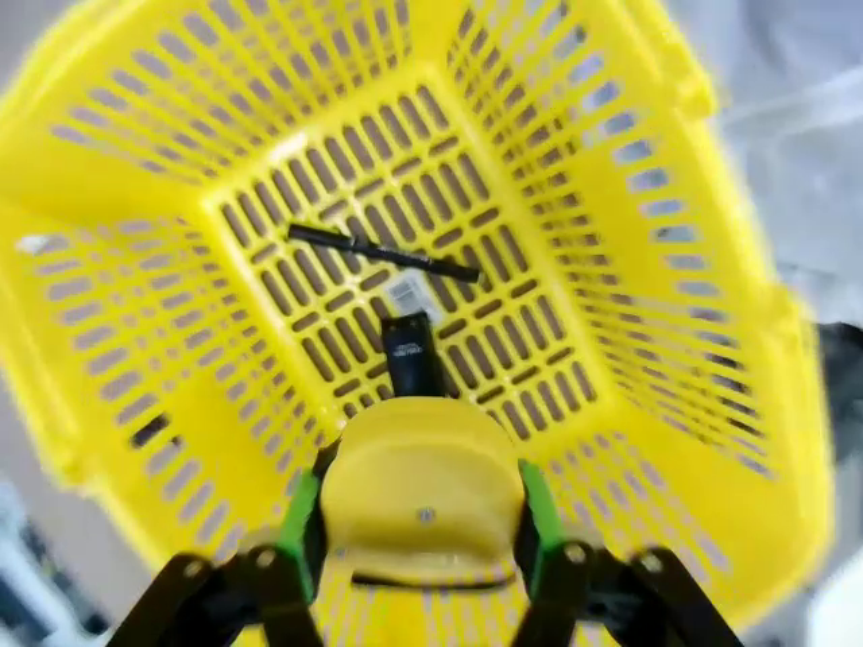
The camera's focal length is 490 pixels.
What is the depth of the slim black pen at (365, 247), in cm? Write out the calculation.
Physical size ≈ 12.5 cm
Edges: (289, 227), (478, 277)
Size in pixels = √((478 − 289)² + (277 − 227)²) = 196 px
Distance from the camera = focal length × physical size / size in pixels = 490 × 12.5 / 196 = 31.2 cm
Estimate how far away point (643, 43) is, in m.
0.12
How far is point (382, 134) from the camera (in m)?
0.30
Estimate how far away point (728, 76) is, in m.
0.27
